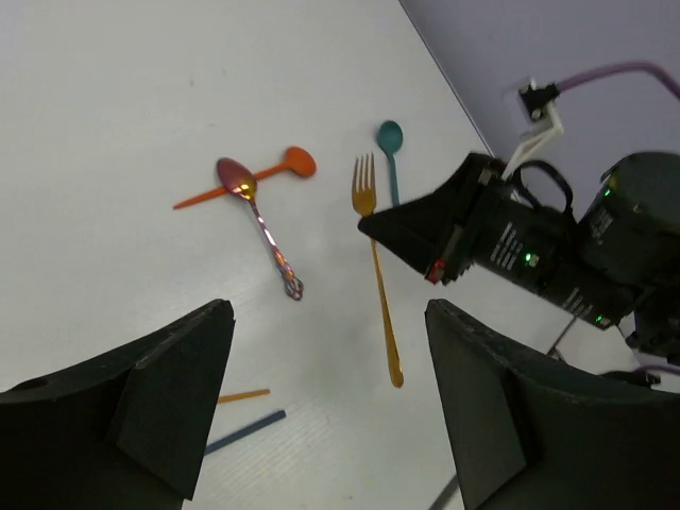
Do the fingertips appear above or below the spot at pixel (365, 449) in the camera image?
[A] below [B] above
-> [B] above
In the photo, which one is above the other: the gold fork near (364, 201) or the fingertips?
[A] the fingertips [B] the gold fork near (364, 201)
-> [B] the gold fork near (364, 201)
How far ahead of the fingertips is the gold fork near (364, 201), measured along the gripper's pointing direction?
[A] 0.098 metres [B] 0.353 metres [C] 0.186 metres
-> [C] 0.186 metres
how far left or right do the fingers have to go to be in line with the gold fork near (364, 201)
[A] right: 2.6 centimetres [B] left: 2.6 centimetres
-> [A] right: 2.6 centimetres
